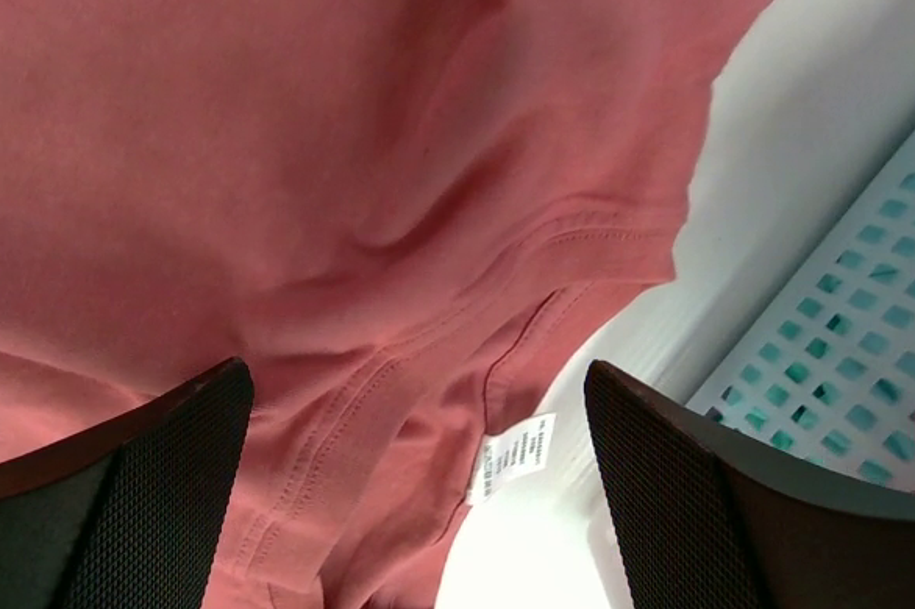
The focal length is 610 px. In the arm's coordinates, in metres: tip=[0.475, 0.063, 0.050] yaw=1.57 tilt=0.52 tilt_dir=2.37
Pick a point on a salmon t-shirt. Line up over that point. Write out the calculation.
Salmon t-shirt: at (372, 160)
Spot straight below the gripper: (392, 335)
Error right in the picture ≈ -0.001 m
Error up in the picture ≈ 0.044 m
Picture right, in the arm's axes = (cos(yaw), sin(yaw)) = (cos(1.57), sin(1.57)) = (0.001, 1.000)
Picture up, in the arm's axes = (-sin(yaw), cos(yaw)) = (-1.000, 0.001)
Move = error right × picture right + error up × picture up = -0.001 × (0.001, 1.000) + 0.044 × (-1.000, 0.001) = (-0.044, -0.001) m
New position = tip + move = (0.475, 0.063) + (-0.044, -0.001) = (0.431, 0.062) m
Length of the move = √((-0.044)² + (-0.001)²) = 0.044 m
Lined up to begin with (within 0.02 m)? 0.044 ≥ 0.02, so no
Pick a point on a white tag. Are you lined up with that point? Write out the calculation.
White tag: at (514, 453)
Spot straight below the gripper: (392, 335)
Error right in the picture ≈ 0.048 m
Error up in the picture ≈ -0.067 m
Picture right, in the arm's axes = (cos(yaw), sin(yaw)) = (cos(1.57), sin(1.57)) = (0.001, 1.000)
Picture up, in the arm's axes = (-sin(yaw), cos(yaw)) = (-1.000, 0.001)
Move = error right × picture right + error up × picture up = 0.048 × (0.001, 1.000) + (-0.067) × (-1.000, 0.001) = (0.067, 0.048) m
New position = tip + move = (0.475, 0.063) + (0.067, 0.048) = (0.542, 0.111) m
Length of the move = √(0.067² + 0.048²) = 0.082 m
Lined up (within 0.02 m)? 0.082 ≥ 0.02, so no
